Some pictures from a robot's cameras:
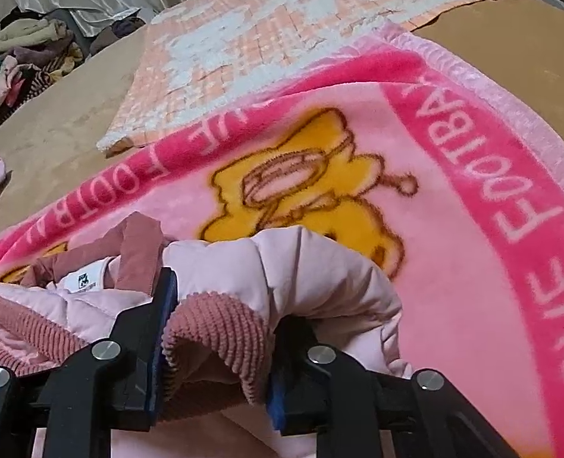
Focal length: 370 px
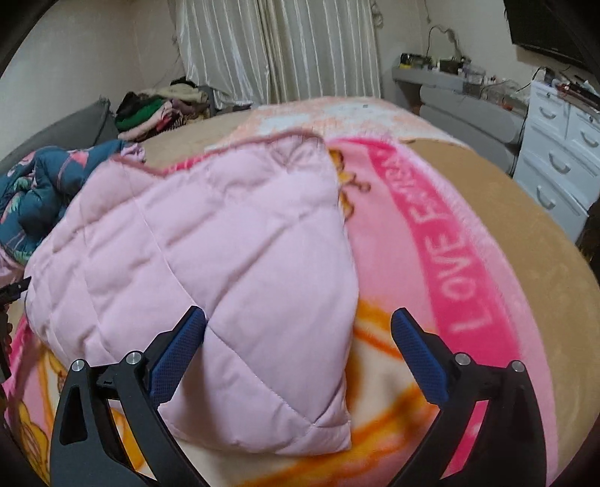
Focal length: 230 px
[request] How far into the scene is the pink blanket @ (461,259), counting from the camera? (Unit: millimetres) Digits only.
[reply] 205
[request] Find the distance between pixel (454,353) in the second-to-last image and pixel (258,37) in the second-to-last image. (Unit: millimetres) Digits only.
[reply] 626
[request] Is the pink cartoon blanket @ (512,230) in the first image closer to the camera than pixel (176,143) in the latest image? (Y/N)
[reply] Y
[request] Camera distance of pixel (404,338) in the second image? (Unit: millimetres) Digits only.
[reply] 97
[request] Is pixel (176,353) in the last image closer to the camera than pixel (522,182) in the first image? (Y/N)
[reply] Y
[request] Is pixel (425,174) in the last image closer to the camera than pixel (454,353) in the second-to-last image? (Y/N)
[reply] N
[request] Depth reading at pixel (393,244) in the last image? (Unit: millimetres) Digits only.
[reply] 239
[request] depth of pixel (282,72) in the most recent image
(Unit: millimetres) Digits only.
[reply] 1883
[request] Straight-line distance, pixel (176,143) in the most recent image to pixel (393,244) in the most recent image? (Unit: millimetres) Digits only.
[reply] 1139
